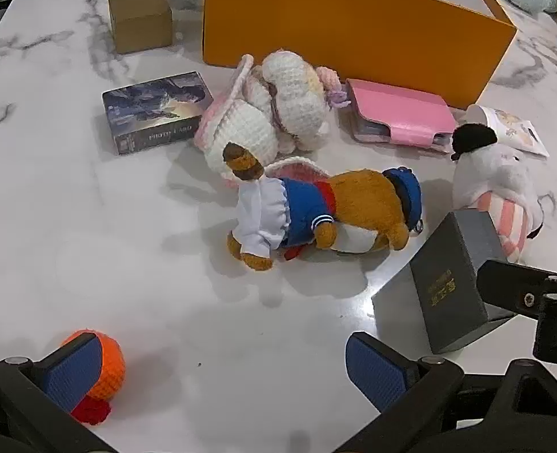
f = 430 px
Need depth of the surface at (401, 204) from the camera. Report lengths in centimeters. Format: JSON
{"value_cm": 25.1}

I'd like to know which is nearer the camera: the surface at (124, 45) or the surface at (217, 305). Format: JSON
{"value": "surface at (217, 305)"}

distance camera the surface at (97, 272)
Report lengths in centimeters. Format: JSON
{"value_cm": 24.5}

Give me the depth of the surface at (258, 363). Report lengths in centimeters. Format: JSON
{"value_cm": 23.4}

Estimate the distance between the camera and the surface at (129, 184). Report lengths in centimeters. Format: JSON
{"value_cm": 28.2}

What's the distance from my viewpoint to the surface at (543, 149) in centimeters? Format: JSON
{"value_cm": 38.5}

